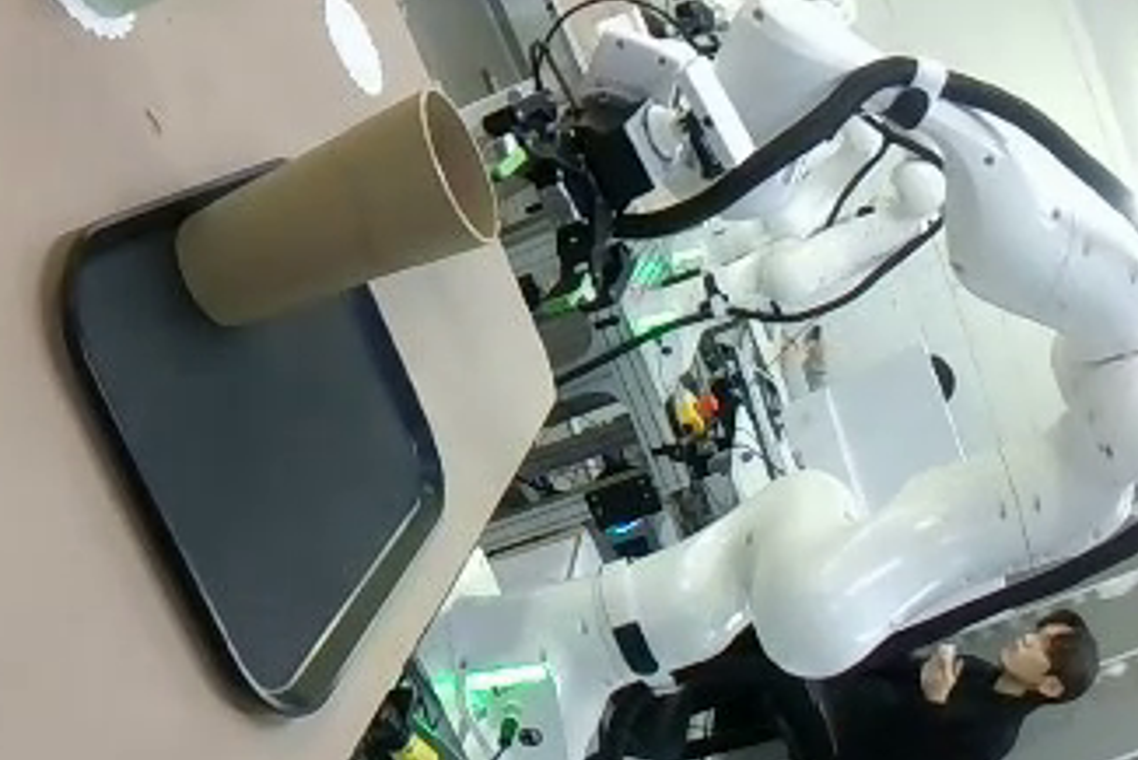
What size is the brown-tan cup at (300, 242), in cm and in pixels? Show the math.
True size ≈ 16.8 cm
Edges: (193, 297), (478, 154)
Apparent size = sqrt((478 - 193)^2 + (297 - 154)^2) = 319 px
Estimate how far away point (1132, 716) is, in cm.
409.9
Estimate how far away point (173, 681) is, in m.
0.540
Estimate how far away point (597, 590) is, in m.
1.131
